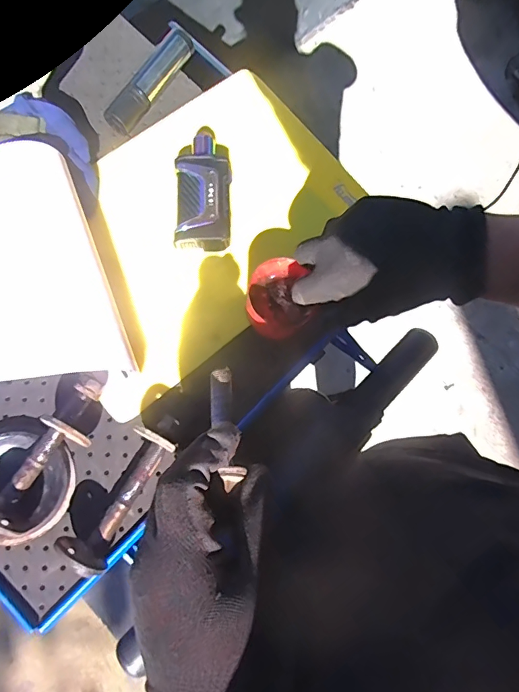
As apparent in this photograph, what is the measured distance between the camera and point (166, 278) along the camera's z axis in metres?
0.43

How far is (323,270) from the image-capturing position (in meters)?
0.35

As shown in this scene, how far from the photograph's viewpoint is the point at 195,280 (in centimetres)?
43.6

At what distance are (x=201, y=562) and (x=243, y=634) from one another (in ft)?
0.12

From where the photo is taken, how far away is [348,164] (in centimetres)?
156.9

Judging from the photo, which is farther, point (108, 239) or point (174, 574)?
point (108, 239)

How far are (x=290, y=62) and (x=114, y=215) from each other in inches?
56.26

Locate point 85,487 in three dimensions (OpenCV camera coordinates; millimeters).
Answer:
(-156, 126, 393)

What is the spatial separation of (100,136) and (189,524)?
0.42 metres

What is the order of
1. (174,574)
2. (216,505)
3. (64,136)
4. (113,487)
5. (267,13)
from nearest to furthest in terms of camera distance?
(174,574) < (216,505) < (113,487) < (64,136) < (267,13)

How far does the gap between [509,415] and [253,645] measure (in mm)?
1347

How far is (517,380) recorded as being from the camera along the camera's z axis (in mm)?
1375

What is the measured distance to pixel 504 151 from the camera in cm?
155.9

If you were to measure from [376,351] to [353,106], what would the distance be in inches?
36.52

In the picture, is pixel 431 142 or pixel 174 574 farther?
pixel 431 142

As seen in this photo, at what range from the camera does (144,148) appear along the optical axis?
46.8 centimetres

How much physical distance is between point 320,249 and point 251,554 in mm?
223

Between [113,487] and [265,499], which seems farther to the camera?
[113,487]

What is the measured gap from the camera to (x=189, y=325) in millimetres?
426

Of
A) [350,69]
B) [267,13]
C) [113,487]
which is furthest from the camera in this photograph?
[350,69]

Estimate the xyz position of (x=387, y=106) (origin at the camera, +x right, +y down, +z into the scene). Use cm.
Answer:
(47.2, -88.1, 161.5)

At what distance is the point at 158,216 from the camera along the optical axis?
0.45 m

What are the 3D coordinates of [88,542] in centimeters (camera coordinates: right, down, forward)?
(-14.2, 16.4, 36.6)
